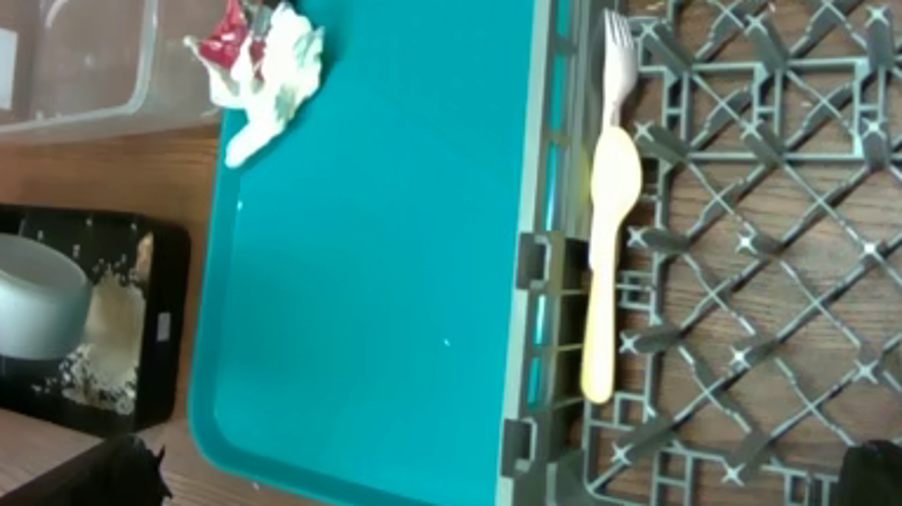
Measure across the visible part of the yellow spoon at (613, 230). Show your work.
Real size ≈ 15.4 cm
Opposite edges: (605, 401), (619, 129)
Apparent size = sqrt((619 - 605)^2 + (401 - 129)^2) = 272 px
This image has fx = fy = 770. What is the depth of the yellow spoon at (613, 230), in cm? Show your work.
Depth = focal length * real size / apparent size = 770 * 15.4 / 272 = 43.6 cm
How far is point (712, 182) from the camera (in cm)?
43.2
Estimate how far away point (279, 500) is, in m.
0.576
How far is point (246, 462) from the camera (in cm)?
58.4
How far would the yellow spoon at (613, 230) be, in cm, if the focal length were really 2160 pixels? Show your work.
Depth = focal length * real size / apparent size = 2160 * 15.4 / 272 = 122.3 cm
